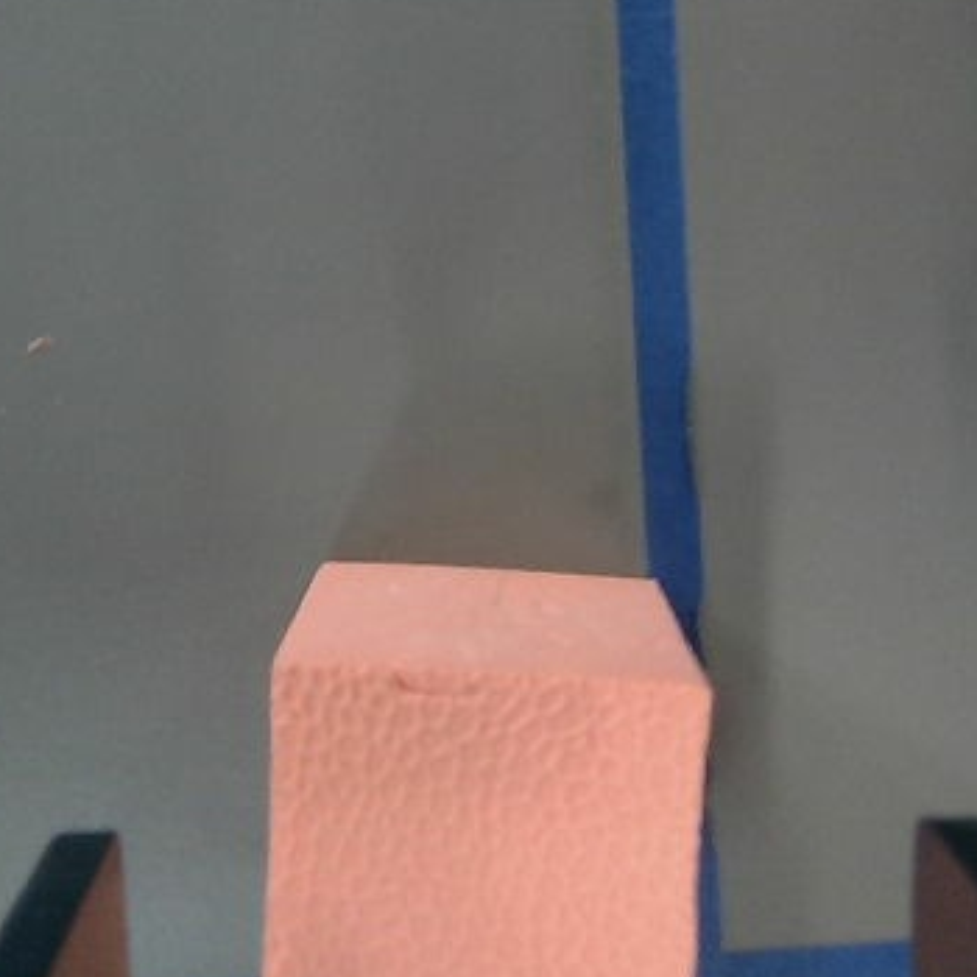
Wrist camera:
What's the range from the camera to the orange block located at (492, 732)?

16.8 centimetres

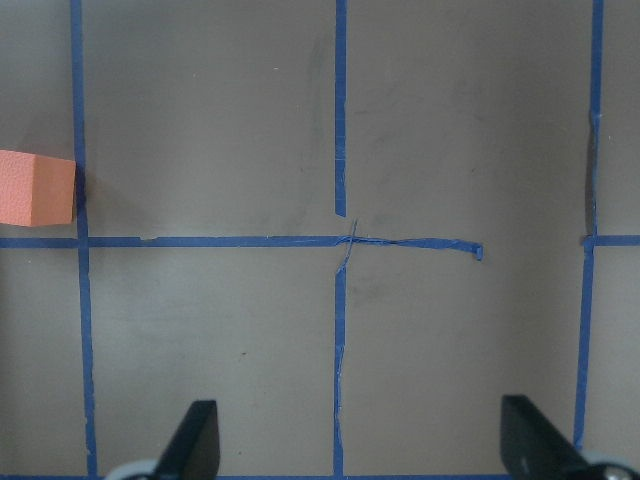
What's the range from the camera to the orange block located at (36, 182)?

37.2 centimetres

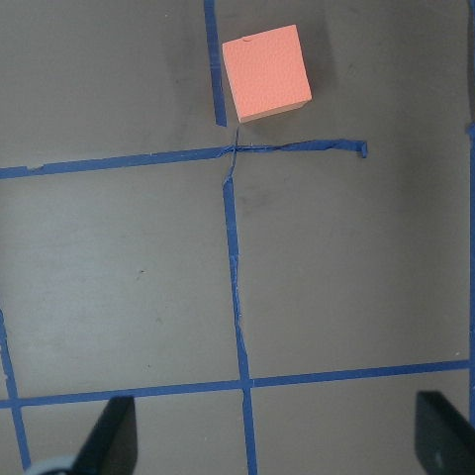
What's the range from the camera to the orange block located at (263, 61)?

35.9 centimetres

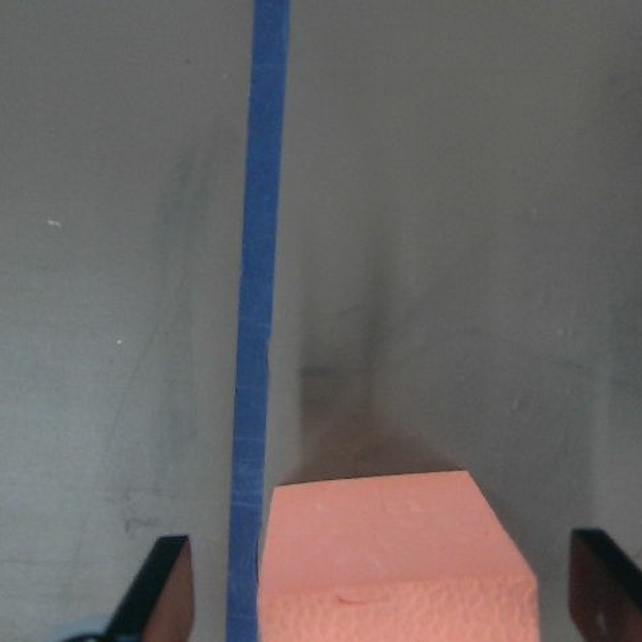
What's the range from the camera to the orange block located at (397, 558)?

14.2 centimetres

